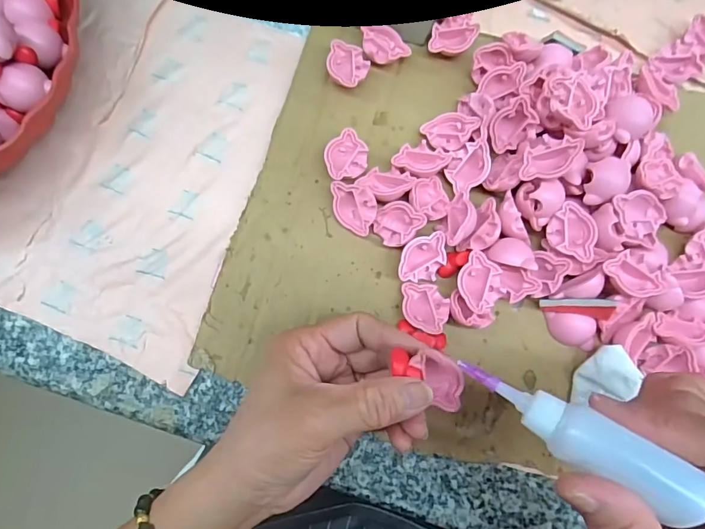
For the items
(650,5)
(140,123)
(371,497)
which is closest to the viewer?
(371,497)

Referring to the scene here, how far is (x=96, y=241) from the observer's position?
0.295m

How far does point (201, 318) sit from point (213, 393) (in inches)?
1.86

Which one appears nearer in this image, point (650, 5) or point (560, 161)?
point (560, 161)

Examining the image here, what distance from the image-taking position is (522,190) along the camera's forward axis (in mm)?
303

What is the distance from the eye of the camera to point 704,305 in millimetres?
303

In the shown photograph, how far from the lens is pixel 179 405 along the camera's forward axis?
0.916ft

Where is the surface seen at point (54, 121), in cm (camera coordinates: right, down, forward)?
(-20.5, -9.8, 30.5)

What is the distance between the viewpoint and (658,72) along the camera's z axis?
33.7 cm

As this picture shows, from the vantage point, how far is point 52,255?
0.290m

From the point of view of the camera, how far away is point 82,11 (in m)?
0.324

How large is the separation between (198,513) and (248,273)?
0.452 ft

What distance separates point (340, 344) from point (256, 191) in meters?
0.123

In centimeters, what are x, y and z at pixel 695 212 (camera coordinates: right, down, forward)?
(22.1, -3.3, 30.9)

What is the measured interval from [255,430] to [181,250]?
0.448 feet

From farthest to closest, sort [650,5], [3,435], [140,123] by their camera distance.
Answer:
[3,435], [650,5], [140,123]

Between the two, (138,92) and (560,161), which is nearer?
(560,161)

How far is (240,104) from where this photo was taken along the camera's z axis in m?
0.323

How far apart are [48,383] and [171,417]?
3.15 inches

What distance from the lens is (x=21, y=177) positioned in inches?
11.78

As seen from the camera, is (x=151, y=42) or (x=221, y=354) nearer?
(x=221, y=354)

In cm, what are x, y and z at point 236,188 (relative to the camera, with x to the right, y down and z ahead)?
(-8.0, -5.2, 30.9)

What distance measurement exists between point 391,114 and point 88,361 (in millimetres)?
260
